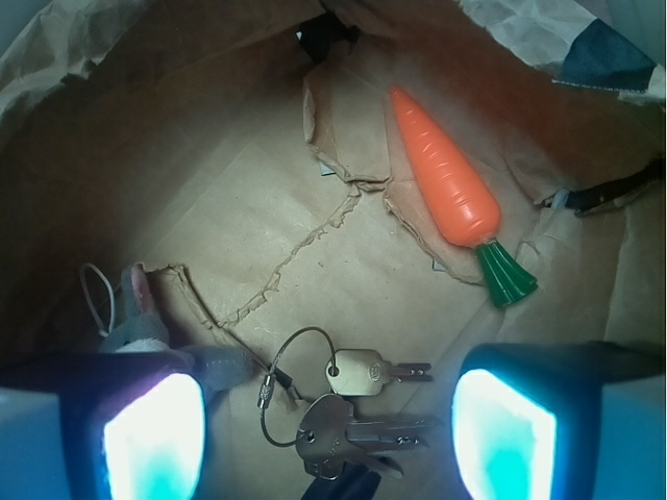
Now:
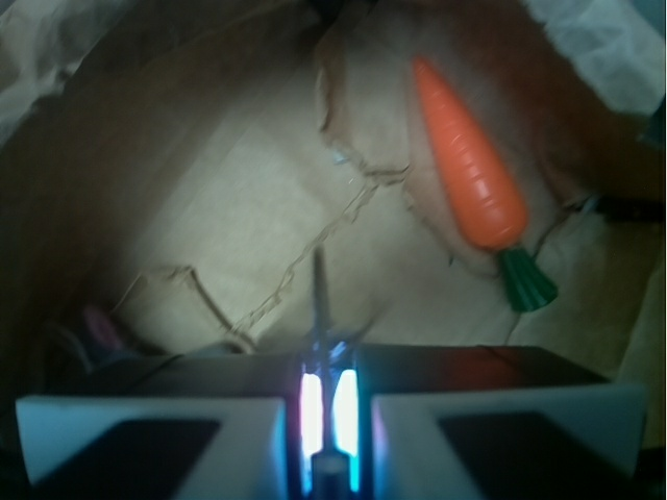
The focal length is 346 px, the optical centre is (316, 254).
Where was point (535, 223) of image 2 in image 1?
[511, 226]
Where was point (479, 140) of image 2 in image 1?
[449, 147]
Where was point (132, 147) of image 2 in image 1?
[144, 154]
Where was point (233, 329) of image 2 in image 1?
[220, 324]
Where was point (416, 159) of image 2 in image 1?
[396, 172]
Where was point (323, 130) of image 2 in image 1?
[310, 144]
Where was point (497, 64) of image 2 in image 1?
[463, 86]
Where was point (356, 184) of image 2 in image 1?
[341, 194]
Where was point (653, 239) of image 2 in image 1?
[618, 214]
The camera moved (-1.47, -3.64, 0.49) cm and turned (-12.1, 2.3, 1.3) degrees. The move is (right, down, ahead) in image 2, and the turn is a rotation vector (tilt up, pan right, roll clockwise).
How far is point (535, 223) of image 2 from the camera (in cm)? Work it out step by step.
Same point in image 1: (511, 226)
Lens distortion: small
With the camera's turn undone = (511, 226) rotated by (12.1, -2.3, -1.3) degrees = (499, 147)
Disparity in y = 147 - 223 = -76 px
Pixels from centre = 147 - 254 = -107 px
Depth = (focal length × move down - pixels from centre × move ahead) / disparity = (346 × (-3.64) - (-107) × 0.49) / (-76) = (-1259.44 - (-52.43)) / (-76) = -1207.01 / (-76) = 15.9 cm
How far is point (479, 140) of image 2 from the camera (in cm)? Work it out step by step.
Same point in image 1: (449, 147)
Lens distortion: small
With the camera's turn undone = (449, 147) rotated by (12.1, -2.3, -1.3) degrees = (442, 59)
Disparity in y = 59 - 140 = -81 px
Pixels from centre = 59 - 254 = -195 px
Depth = (focal length × move down - pixels from centre × move ahead) / disparity = (346 × (-3.64) - (-195) × 0.49) / (-81) = (-1259.44 - (-95.55)) / (-81) = -1163.89 / (-81) = 14.4 cm
